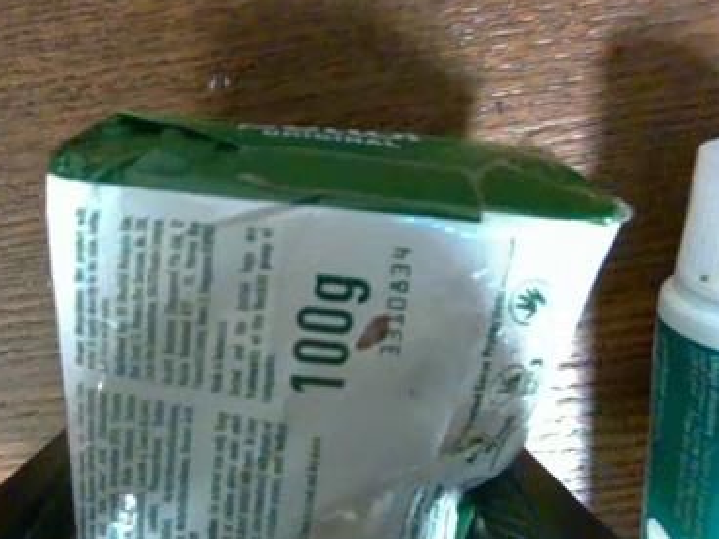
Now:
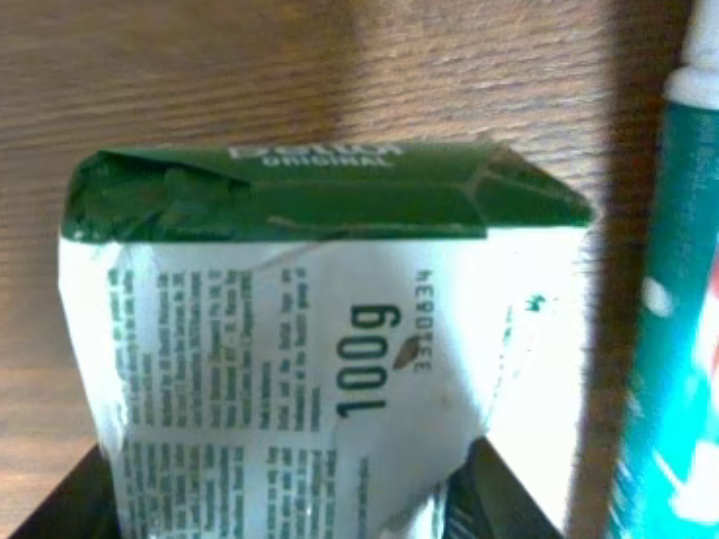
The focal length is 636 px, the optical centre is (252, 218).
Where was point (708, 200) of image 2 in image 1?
[718, 449]
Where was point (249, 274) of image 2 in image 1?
moved
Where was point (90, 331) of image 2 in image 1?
moved
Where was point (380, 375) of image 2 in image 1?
moved
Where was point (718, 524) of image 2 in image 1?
out of view
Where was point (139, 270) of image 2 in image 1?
moved
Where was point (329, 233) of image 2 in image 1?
moved
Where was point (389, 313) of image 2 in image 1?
moved
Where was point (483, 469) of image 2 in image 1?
on the gripper
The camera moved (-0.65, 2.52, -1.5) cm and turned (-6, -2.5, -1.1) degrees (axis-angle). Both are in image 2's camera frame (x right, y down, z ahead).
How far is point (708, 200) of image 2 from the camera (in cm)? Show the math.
Match in image 1: (718, 449)
Lens distortion: small
Corrected for the turn = (718, 449) rotated by (6, 2.5, 1.1) degrees = (742, 391)
Shift in y = 391 − 200 = 191 px
Pixels from centre = 391 − 218 = 173 px
Depth = (focal length × move down − pixels from centre × move ahead) ÷ shift = (636 × 2.52 − 173 × (-1.5)) ÷ 191 = (1602.72 − (-259.5)) ÷ 191 = 1862.22 ÷ 191 = 9.7 cm
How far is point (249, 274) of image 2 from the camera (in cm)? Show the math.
Match in image 1: it moved, so can't triangulate
Estimated depth ≈ 5.8 cm
